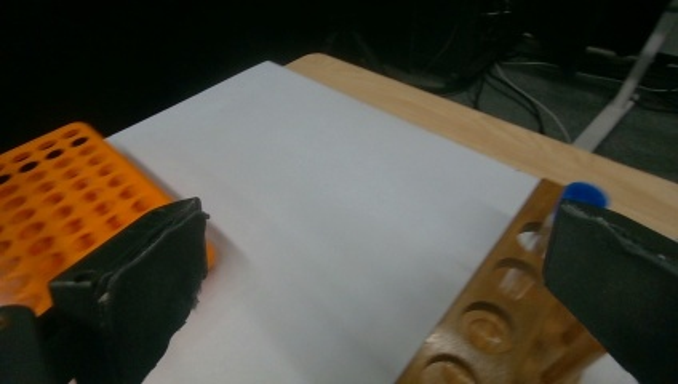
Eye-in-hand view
Measured from the camera, point (128, 298) is 6 cm away.
Point (99, 79) is at a depth of 92 cm.
In camera coordinates, point (566, 125) has a depth of 137 cm.
Measured from the camera, point (515, 151) is 38 cm away.
Between point (128, 298) and point (566, 125), the distance is 164 cm.
